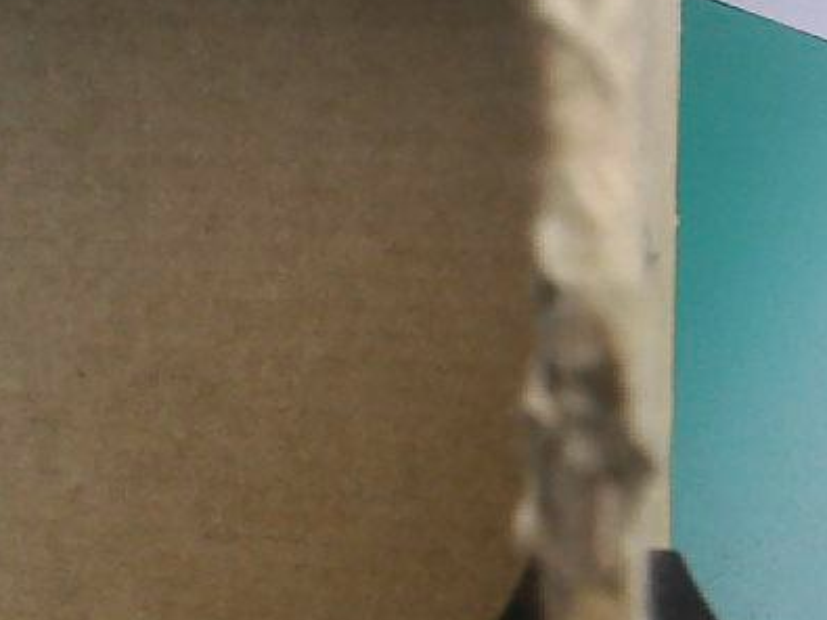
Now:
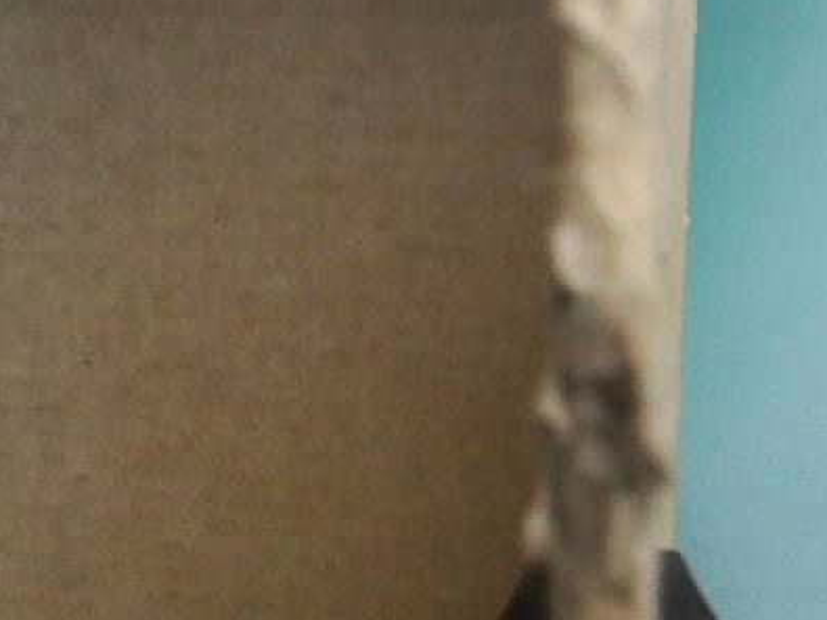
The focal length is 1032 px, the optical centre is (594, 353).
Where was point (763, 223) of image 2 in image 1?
[762, 247]
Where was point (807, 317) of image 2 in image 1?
[787, 316]
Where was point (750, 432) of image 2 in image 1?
[735, 393]
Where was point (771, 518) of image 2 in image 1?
[744, 454]
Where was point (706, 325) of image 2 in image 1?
[711, 316]
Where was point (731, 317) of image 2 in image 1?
[730, 312]
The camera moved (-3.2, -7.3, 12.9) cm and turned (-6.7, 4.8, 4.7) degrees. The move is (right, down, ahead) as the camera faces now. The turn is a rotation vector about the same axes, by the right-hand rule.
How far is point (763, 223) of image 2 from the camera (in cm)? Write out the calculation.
Match in image 1: (762, 247)
Lens distortion: small
With the camera's turn undone = (762, 247) rotated by (6.7, -4.8, -4.7) degrees = (662, 115)
Disparity in y = 115 − 223 = -108 px
Pixels from centre = 115 − 353 = -238 px
Depth = (focal length × move down − pixels from centre × move ahead) ÷ disparity = (1032 × (-7.3) − (-238) × 12.9) ÷ (-108) = (-7533.6 − (-3070.2)) ÷ (-108) = -4463.4 ÷ (-108) = 41.3 cm
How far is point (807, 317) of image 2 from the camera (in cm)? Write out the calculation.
Match in image 1: (787, 316)
Lens distortion: small
With the camera's turn undone = (787, 316) rotated by (6.7, -4.8, -4.7) degrees = (692, 183)
Disparity in y = 183 − 317 = -134 px
Pixels from centre = 183 − 353 = -170 px
Depth = (focal length × move down − pixels from centre × move ahead) ÷ disparity = (1032 × (-7.3) − (-170) × 12.9) ÷ (-134) = (-7533.6 − (-2193)) ÷ (-134) = -5340.6 ÷ (-134) = 39.9 cm
